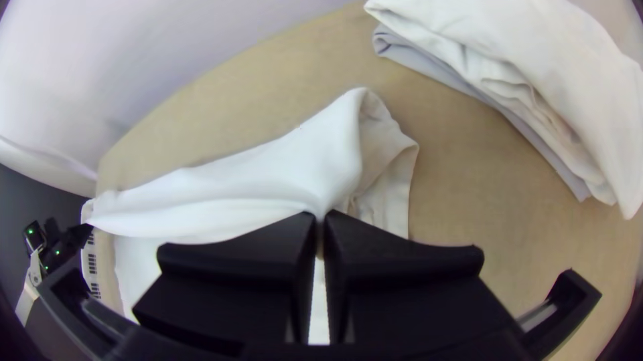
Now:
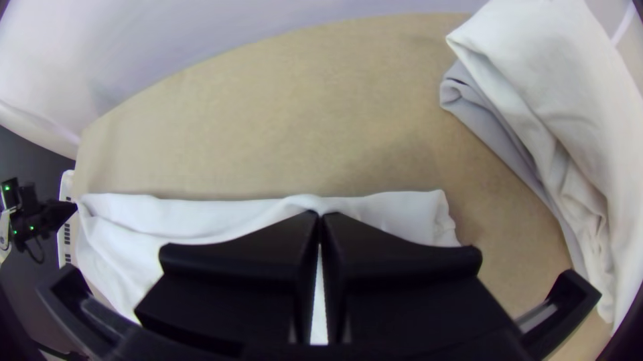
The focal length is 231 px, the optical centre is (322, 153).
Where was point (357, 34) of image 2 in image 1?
[316, 27]
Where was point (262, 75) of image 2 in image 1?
[253, 69]
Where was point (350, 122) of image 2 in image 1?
[317, 82]
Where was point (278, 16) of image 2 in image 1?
[260, 29]
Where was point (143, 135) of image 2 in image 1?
[164, 139]
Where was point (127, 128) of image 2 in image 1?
[147, 140]
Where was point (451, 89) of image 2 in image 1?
[378, 40]
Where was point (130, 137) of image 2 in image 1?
[152, 145]
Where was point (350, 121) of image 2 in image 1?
[317, 81]
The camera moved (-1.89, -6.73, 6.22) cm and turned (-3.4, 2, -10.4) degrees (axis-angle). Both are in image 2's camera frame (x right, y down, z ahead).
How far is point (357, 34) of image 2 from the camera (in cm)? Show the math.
In image 1: (316, 27)
Lens distortion: too large to triangulate
Depth: about 19.4 cm
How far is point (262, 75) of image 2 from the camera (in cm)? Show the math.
In image 1: (253, 69)
Lens distortion: too large to triangulate
Depth: about 21.2 cm
